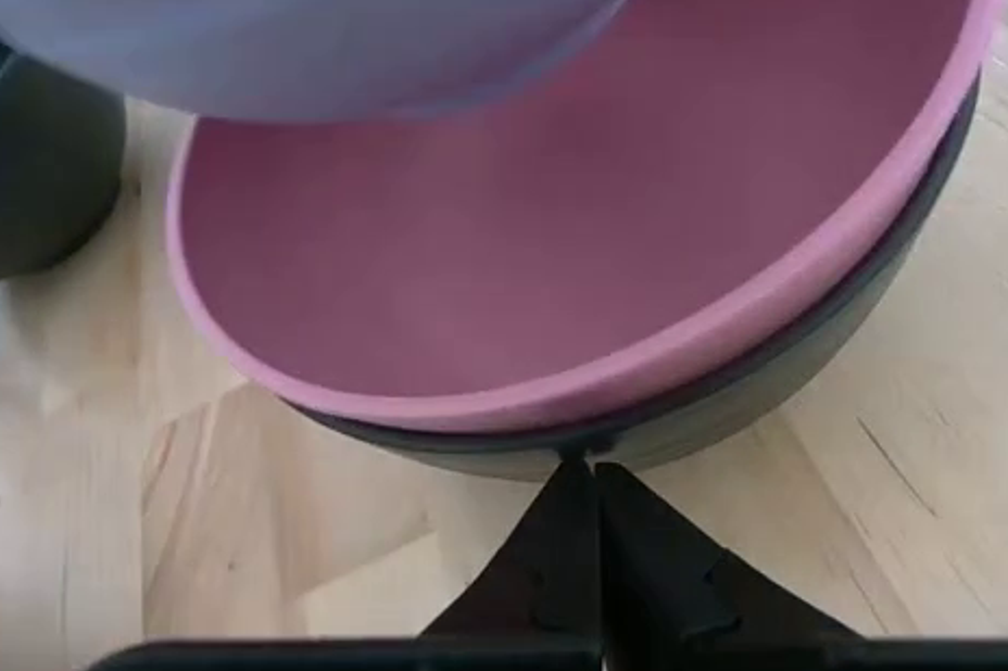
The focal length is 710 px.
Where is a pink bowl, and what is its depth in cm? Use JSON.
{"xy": [485, 270], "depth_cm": 17.0}
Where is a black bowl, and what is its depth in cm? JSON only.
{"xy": [650, 433], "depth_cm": 10.3}
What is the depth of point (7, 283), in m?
0.311
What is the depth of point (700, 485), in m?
0.165
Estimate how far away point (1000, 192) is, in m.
0.175
